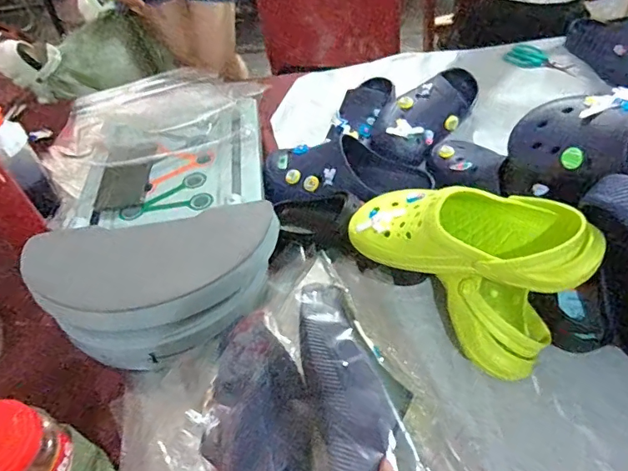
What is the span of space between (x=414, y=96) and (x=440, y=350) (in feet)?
1.43

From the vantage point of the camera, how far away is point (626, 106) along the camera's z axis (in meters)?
0.50

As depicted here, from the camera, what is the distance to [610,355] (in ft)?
1.84

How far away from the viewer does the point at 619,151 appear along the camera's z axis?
0.49 meters

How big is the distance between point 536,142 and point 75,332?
0.61 meters

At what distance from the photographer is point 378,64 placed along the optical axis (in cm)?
107.0

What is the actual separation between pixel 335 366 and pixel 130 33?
4.319 feet

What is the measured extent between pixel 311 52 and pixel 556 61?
801mm

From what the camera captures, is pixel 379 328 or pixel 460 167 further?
pixel 460 167

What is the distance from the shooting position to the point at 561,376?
0.56m

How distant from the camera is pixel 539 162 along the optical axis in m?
0.56

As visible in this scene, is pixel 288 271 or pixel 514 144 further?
pixel 288 271

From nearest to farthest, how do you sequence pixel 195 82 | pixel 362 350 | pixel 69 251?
pixel 362 350
pixel 69 251
pixel 195 82

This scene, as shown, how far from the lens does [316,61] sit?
5.046 feet

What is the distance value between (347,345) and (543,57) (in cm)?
81.6

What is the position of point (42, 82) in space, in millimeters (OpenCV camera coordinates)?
(-683, -385, 1256)

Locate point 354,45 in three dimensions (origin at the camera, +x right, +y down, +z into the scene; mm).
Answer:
(128, -591, 1496)

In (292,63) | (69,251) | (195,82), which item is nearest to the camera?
(69,251)

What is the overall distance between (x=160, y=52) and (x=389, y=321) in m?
1.22

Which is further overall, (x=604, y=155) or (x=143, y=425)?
(x=143, y=425)

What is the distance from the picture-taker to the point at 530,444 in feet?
1.66

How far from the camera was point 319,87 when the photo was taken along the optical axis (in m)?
1.03

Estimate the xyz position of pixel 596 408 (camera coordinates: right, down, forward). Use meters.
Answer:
(0.325, 0.198, 0.523)
